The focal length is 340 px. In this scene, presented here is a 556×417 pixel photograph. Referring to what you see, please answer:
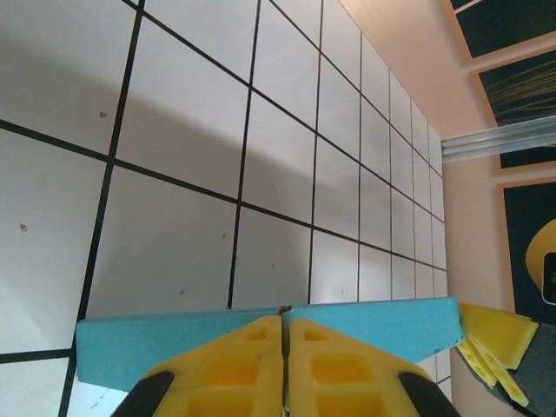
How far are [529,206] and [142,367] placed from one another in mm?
780

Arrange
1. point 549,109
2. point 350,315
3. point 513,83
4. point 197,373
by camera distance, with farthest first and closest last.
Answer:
point 549,109 → point 513,83 → point 350,315 → point 197,373

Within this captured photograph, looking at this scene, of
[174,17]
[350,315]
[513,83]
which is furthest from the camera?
[513,83]

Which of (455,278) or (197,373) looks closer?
(197,373)

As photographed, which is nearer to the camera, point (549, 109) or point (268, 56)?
point (268, 56)

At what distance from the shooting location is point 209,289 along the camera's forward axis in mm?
234

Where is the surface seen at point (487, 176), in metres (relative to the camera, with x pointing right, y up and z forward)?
(0.454, 0.072, 0.732)

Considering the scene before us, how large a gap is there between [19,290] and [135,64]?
13.9cm

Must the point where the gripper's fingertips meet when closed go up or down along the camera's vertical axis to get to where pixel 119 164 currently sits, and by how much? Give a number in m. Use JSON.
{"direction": "up", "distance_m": 0.060}

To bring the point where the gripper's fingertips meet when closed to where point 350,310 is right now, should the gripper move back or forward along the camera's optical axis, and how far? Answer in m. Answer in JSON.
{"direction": "forward", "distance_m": 0.039}

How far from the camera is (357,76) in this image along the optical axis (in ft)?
1.488

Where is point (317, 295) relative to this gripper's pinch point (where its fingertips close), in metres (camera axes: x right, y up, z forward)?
(0.038, -0.049, 0.239)

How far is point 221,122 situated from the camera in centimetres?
25.7

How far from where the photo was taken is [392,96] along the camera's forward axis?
1.808 feet

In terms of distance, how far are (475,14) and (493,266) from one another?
478 millimetres

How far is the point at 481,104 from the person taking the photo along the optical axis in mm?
635

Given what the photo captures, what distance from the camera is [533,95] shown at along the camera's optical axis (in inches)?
23.55

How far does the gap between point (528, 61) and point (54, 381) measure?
676 millimetres

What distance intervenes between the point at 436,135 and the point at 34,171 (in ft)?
2.490

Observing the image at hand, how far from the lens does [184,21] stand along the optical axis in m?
0.239

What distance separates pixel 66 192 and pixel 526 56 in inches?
24.59

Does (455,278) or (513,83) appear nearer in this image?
(513,83)

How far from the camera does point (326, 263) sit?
1.153 ft

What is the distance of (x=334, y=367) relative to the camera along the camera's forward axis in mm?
71

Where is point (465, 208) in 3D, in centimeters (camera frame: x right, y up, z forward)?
(41.1, 0.3, 74.3)

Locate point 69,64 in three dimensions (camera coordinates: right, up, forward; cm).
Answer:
(-10.8, 7.6, 17.8)

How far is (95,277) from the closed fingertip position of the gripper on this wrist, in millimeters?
127
